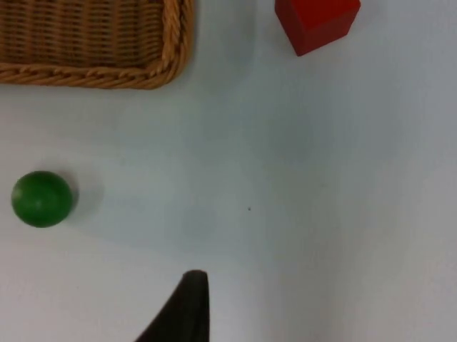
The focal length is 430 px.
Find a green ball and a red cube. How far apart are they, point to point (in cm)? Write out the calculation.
Green ball: at (42, 199), depth: about 32.0 cm
Red cube: at (316, 23), depth: about 33.1 cm
Offset in the image plane: about 24.2 cm
Depth offset = 33.1 - 32.0 = 1.1 cm
Distance = sqrt(offset in the image plane^2 + depth offset^2) = sqrt(24.2^2 + 1.1^2) = 24.2 cm
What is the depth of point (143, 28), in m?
0.369
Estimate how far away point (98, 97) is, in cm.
37.2
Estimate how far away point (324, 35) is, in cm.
35.3
